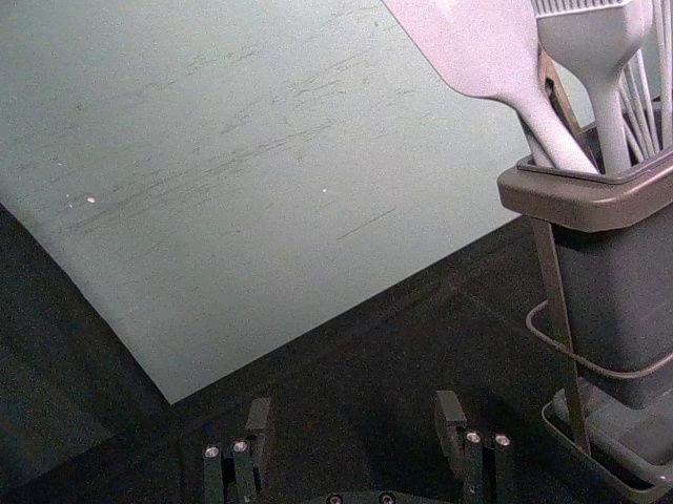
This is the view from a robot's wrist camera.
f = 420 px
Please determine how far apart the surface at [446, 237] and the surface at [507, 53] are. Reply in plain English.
It comes to 0.68 m.

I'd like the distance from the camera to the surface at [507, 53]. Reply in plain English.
I'd say 0.15 m.

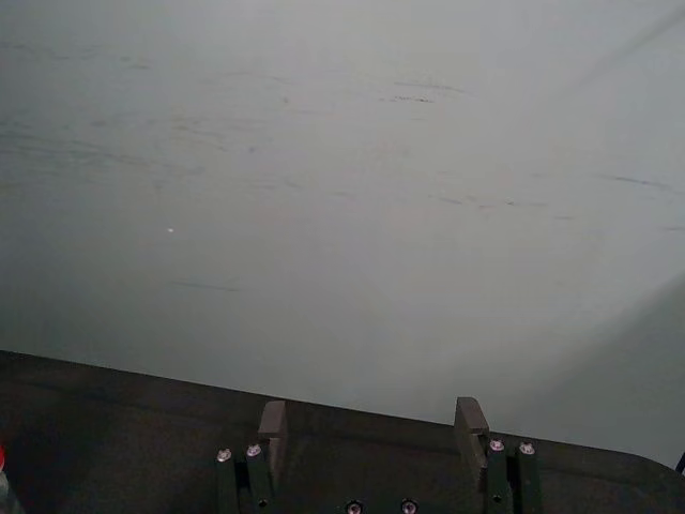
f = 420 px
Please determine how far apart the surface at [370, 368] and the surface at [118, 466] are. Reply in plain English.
It comes to 0.44 m.

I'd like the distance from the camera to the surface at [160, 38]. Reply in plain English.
I'd say 0.56 m.

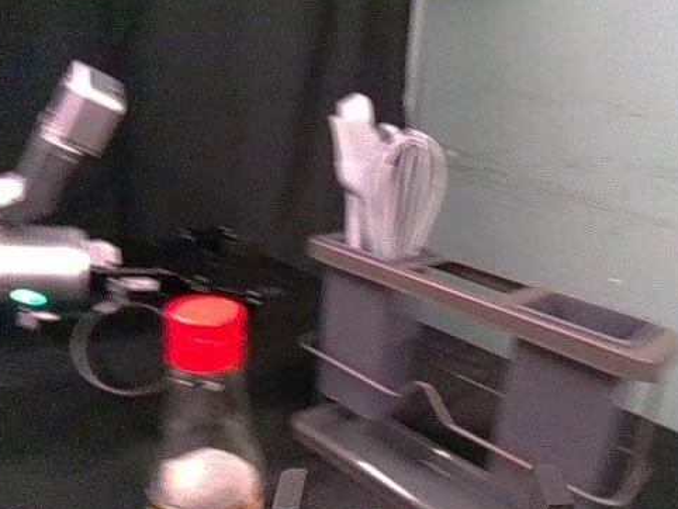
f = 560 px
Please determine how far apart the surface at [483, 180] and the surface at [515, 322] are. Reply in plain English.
It comes to 0.67 m.

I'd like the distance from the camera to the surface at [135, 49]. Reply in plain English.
I'd say 0.81 m.

